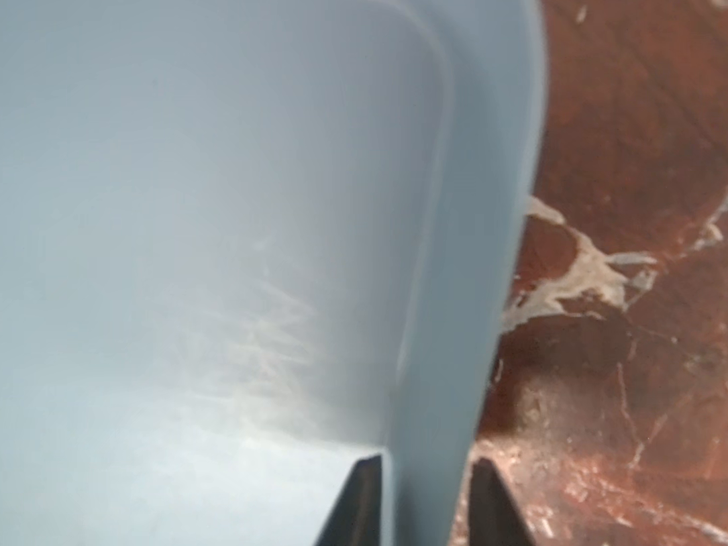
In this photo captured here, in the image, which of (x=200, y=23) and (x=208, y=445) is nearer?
(x=200, y=23)

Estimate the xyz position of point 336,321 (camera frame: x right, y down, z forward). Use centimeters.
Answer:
(-0.5, 0.9, 10.3)

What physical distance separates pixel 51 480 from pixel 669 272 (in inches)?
5.91

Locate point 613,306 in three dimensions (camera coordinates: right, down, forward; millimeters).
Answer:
(55, 7, 93)

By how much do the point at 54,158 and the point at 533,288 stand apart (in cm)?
10.1

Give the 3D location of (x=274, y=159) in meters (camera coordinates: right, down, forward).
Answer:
(-0.017, -0.022, 0.092)

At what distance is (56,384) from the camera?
0.376ft

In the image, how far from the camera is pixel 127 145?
0.310ft

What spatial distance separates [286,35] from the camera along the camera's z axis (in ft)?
0.276

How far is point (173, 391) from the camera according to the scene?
11.3cm

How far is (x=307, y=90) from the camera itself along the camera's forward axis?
0.087 metres

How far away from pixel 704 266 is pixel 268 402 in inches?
3.95

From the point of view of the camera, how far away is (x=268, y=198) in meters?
0.095

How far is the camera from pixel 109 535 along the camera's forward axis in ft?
0.424

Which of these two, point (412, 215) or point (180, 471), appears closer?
point (412, 215)

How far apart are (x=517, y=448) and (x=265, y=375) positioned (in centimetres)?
6.1

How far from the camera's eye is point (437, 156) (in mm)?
89

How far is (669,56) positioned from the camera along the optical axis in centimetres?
7.6

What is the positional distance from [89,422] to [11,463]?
2.3 cm

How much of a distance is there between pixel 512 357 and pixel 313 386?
0.150ft

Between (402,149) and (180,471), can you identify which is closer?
(402,149)
